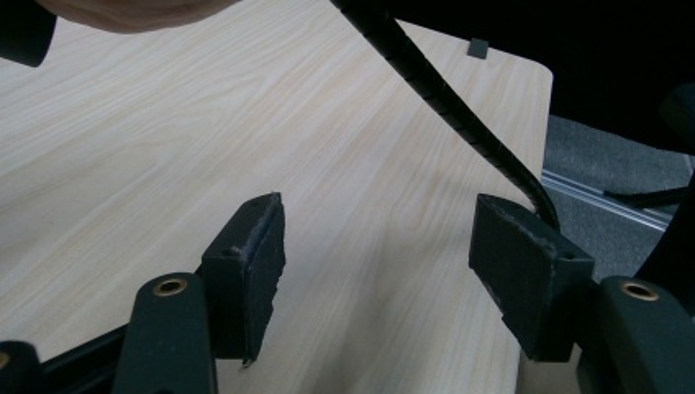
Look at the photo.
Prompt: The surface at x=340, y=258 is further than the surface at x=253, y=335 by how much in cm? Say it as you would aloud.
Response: Twelve centimetres

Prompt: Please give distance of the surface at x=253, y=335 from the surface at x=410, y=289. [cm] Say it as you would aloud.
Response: Twelve centimetres

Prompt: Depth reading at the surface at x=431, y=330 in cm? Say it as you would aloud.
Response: Seventeen centimetres

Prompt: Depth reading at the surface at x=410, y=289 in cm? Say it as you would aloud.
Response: Eighteen centimetres

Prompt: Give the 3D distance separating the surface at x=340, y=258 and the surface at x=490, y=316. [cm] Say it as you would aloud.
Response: Eight centimetres

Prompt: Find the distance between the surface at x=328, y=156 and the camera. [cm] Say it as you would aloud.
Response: Twenty-five centimetres

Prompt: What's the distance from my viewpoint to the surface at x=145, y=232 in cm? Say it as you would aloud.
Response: Nineteen centimetres

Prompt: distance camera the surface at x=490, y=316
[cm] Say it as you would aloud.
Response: Eighteen centimetres

